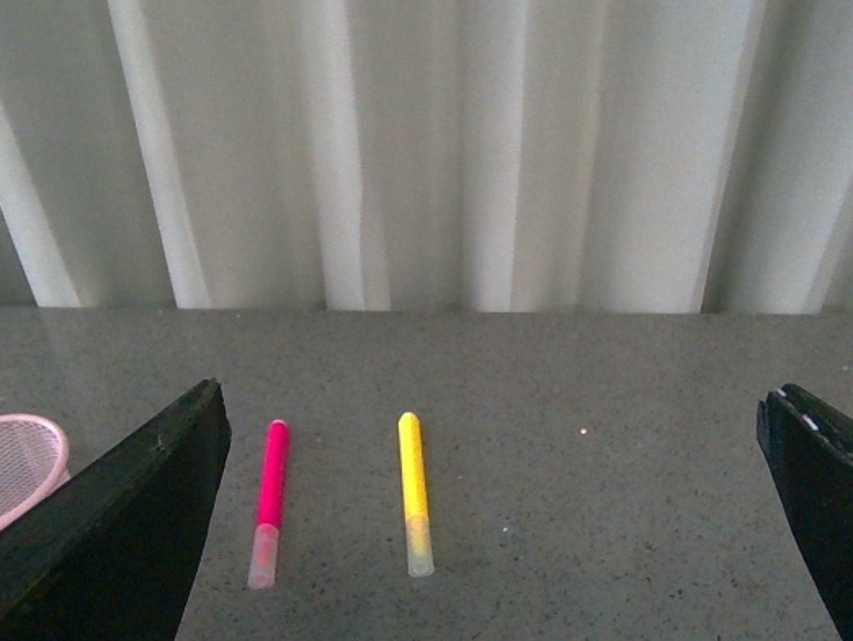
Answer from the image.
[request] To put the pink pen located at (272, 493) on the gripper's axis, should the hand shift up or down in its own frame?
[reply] down
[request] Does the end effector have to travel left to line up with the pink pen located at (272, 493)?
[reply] yes
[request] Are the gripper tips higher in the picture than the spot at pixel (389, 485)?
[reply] yes
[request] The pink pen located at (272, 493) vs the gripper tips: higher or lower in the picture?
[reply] lower
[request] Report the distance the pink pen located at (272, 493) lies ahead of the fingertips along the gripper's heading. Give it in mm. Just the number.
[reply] 221
